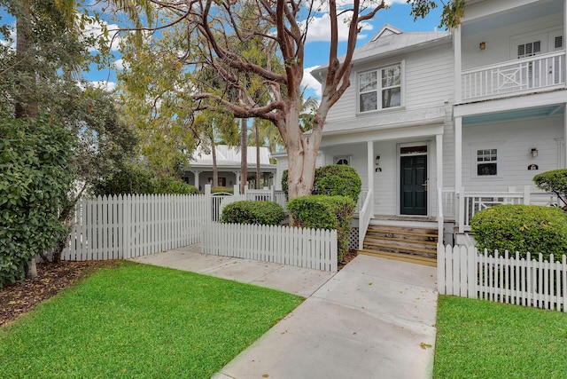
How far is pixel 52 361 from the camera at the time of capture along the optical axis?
2787mm

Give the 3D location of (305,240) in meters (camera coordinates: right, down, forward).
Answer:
(0.49, 1.15, 6.41)

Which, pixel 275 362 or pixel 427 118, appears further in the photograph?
pixel 427 118

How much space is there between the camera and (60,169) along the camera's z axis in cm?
506

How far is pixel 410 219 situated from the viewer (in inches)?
346

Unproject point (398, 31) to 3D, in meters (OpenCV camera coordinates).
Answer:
(4.93, -6.77, 12.08)

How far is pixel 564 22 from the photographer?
695cm

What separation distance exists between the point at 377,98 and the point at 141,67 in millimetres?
8180

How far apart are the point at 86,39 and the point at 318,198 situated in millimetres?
5947

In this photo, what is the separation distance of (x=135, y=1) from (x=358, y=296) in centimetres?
585

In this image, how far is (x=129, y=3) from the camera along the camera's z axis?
496cm

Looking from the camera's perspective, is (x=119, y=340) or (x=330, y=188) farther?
(x=330, y=188)

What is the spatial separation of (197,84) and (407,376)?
8.25 m

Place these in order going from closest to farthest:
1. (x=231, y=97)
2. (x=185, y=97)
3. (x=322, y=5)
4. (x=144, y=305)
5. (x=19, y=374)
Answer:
(x=19, y=374)
(x=144, y=305)
(x=185, y=97)
(x=322, y=5)
(x=231, y=97)

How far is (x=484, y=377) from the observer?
2.63 metres

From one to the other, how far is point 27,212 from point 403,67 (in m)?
11.4

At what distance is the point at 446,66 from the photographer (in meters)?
9.70

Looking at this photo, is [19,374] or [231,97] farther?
[231,97]

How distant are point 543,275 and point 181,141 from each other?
847 centimetres

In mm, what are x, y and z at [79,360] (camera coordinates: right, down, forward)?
(-2030, 1700, 2795)

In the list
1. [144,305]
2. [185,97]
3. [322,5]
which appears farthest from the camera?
[322,5]

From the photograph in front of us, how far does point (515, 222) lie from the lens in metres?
4.69

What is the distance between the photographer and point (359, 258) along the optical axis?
7102mm
